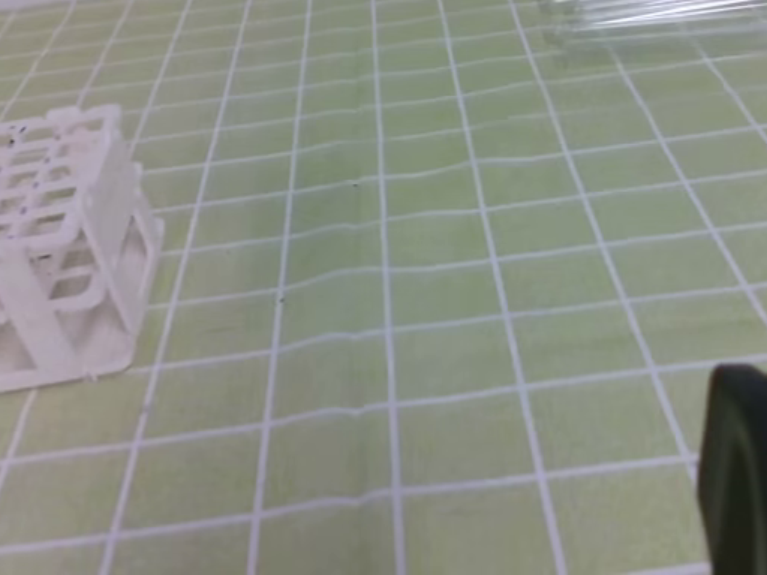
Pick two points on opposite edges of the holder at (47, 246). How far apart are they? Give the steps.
Physical size: about 11.6 cm
Edge pixels: (59, 110), (59, 381)
Size in pixels = 381 - 110 = 271 px
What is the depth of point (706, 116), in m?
0.472
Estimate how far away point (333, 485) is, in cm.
29.9
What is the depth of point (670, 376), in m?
0.322
